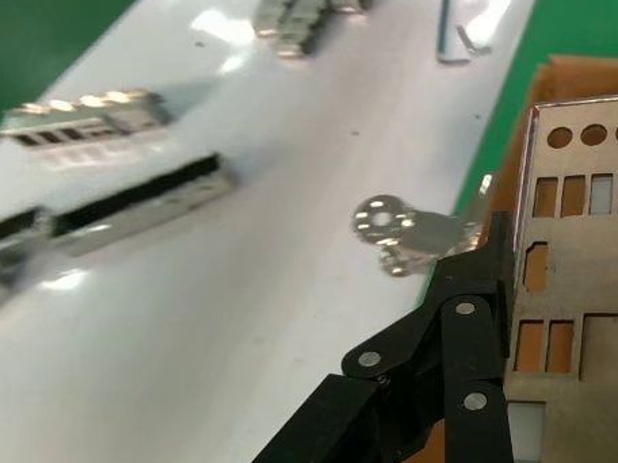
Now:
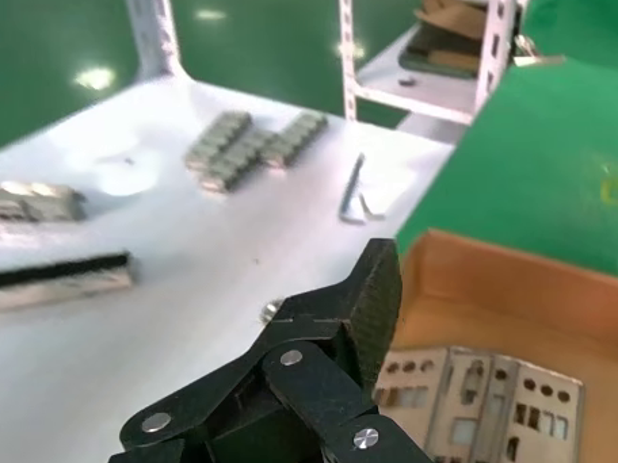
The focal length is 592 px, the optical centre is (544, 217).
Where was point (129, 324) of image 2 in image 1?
[239, 234]
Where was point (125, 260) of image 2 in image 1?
[215, 163]
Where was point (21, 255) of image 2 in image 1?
[123, 173]
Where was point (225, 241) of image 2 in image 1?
[317, 117]
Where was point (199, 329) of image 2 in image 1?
[313, 228]
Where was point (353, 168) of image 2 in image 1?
out of view
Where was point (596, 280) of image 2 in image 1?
out of view
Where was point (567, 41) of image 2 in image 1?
out of view
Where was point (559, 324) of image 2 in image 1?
out of view
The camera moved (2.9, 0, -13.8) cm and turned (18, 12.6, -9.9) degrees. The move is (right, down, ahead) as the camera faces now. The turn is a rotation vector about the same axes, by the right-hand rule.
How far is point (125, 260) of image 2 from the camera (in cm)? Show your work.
In image 1: (215, 163)
Lens distortion: small
With the camera's turn undone = (215, 163) rotated by (-18, -12.6, 9.9) degrees = (15, 279)
Parallax in x = 15 − 125 = -110 px
Pixels from centre = 15 − 544 = -529 px
Depth = (focal length × move right − pixels from centre × move ahead) / parallax = (592 × 2.9 − (-529) × (-13.8)) / (-110) = (1716.8 − 7300.2) / (-110) = -5583.4 / (-110) = 50.8 cm
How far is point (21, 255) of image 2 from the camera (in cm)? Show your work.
In image 1: (123, 173)
Lens distortion: too large to triangulate
Estimated depth ≈ 53.3 cm
